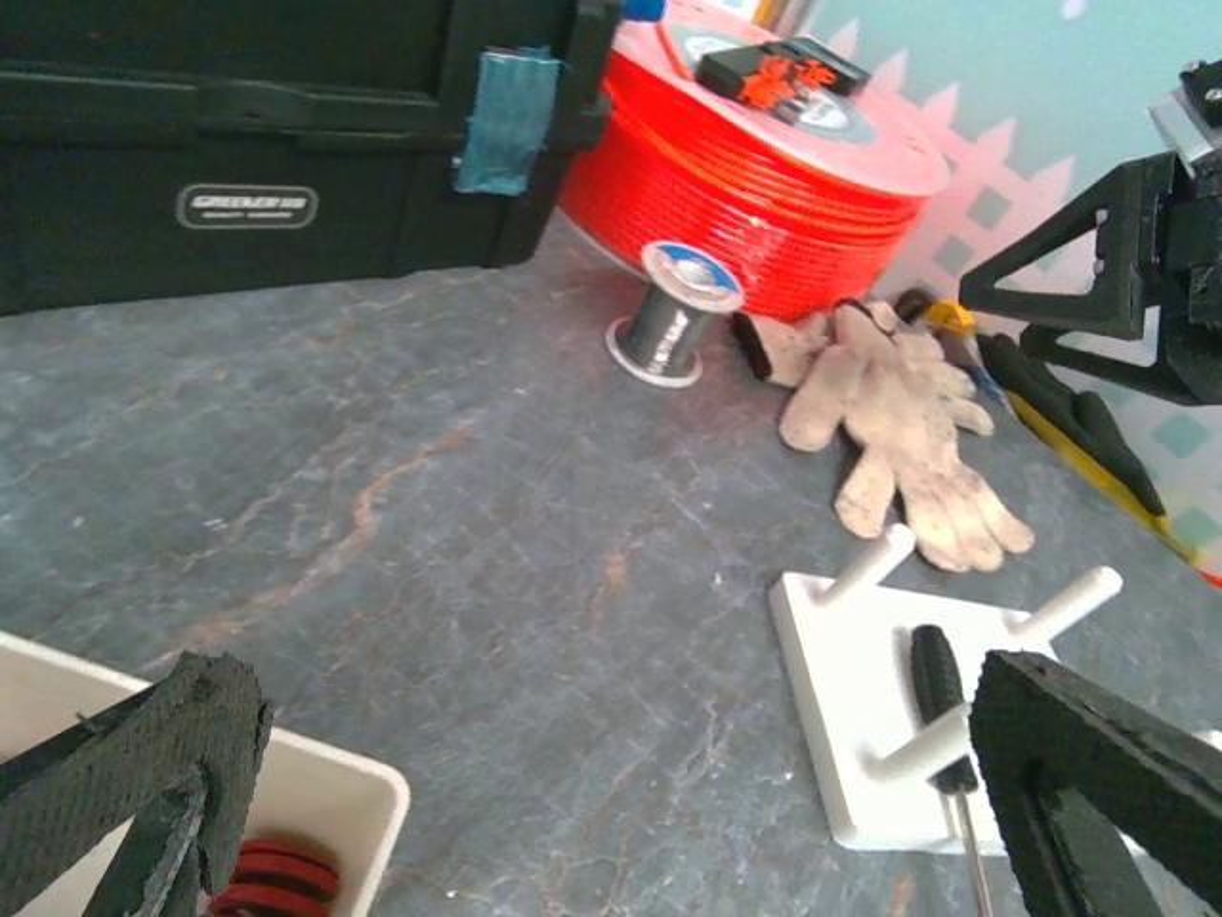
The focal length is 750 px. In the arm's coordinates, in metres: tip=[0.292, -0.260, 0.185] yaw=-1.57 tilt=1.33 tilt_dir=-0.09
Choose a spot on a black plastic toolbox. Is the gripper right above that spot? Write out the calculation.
Black plastic toolbox: pixel (294, 125)
Going straight down, the gripper lands: below the picture
Gap right in the picture ≈ -0.134 m
Gap up in the picture ≈ 0.287 m
Picture right, in the arm's axes = (cos(yaw), sin(yaw)) = (cos(-1.57), sin(-1.57)) = (0.001, -1.000)
Picture up, in the arm's axes = (-sin(yaw), cos(yaw)) = (1.000, 0.001)
Move = gap right × picture right + gap up × picture up = -0.134 × (0.001, -1.000) + 0.287 × (1.000, 0.001) = (0.287, 0.134) m
Goal = tip + move = (0.292, -0.260) + (0.287, 0.134) = (0.579, -0.126) m
Length of the move = √(0.287² + 0.134²) = 0.317 m
Lined up (within 0.02 m)? 0.317 ≥ 0.02, so no
